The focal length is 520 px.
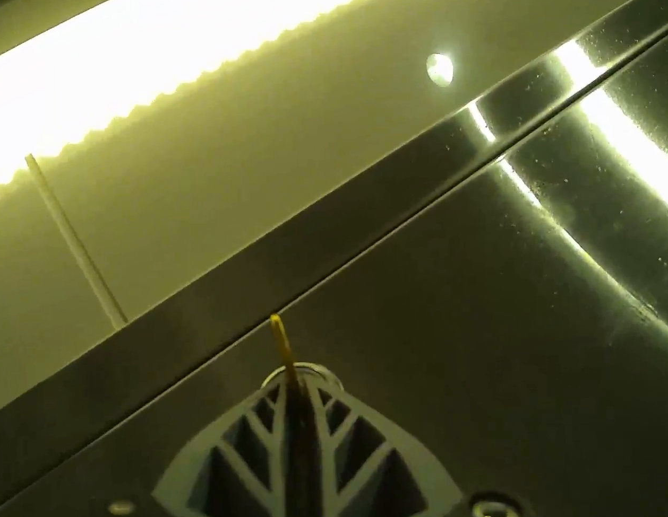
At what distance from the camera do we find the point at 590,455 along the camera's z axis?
0.372ft

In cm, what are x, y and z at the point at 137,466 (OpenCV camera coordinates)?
(-4.7, 5.1, 11.9)

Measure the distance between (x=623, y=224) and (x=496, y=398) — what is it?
0.231ft

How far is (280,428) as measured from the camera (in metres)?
0.10

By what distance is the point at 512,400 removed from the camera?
0.12m

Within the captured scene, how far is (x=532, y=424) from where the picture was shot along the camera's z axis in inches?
4.69

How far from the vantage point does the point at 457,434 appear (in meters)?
0.12

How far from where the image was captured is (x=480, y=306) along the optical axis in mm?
140

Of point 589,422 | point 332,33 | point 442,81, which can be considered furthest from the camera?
point 332,33

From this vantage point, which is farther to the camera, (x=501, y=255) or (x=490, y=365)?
(x=501, y=255)

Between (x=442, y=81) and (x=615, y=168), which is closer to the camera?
(x=615, y=168)

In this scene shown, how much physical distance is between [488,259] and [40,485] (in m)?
0.13

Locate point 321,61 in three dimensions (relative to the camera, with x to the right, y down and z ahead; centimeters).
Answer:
(-0.5, -9.4, 24.2)

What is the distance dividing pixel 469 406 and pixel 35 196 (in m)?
0.18

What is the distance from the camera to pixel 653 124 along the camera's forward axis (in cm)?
17.5

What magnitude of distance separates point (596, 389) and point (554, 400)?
11mm

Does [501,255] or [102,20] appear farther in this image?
[102,20]

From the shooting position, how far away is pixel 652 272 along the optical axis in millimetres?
140

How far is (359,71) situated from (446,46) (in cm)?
4.4

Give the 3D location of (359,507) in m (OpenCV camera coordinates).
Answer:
(0.004, 0.041, 0.082)

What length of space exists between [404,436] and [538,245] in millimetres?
80

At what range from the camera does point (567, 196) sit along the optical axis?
0.16 meters

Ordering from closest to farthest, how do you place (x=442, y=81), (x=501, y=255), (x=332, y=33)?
(x=501, y=255) → (x=442, y=81) → (x=332, y=33)
